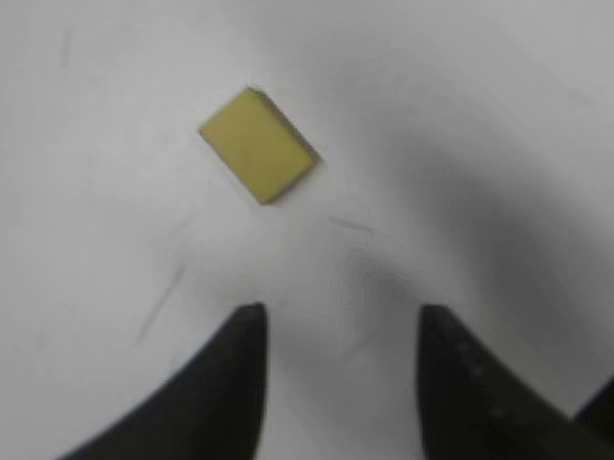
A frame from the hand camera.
<question>Please report the distance between the fingertips and the yellow eraser.</question>
<answer>8.2 cm</answer>
